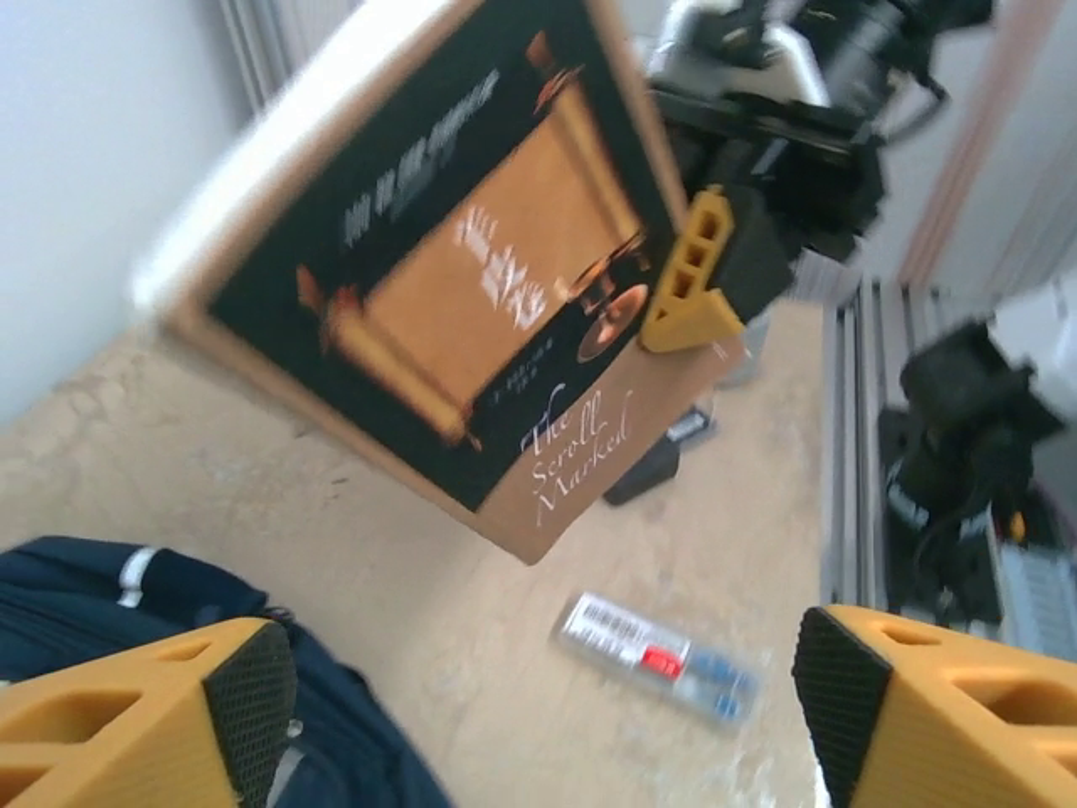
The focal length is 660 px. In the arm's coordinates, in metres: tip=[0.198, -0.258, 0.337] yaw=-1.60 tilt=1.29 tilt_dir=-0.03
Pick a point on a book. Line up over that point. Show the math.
Book: pixel (421, 256)
Spot straight below the gripper: below the picture
Error right in the picture: about -0.032 m
Error up in the picture: about 0.111 m
Picture right, in the arm's axes = (cos(yaw), sin(yaw)) = (cos(-1.60), sin(-1.60)) = (-0.029, -1.000)
Picture up, in the arm's axes = (-sin(yaw), cos(yaw)) = (1.000, -0.029)
Move = error right * picture right + error up * picture up = -0.032 * (-0.029, -1.000) + 0.111 * (1.000, -0.029) = (0.112, 0.029) m
New position = tip + move = (0.198, -0.258) + (0.112, 0.029) = (0.310, -0.229) m
Length of the move = sqrt(0.112^2 + 0.029^2) = 0.116 m
Already lined up (within 0.02 m)? 0.116 >= 0.02, so no
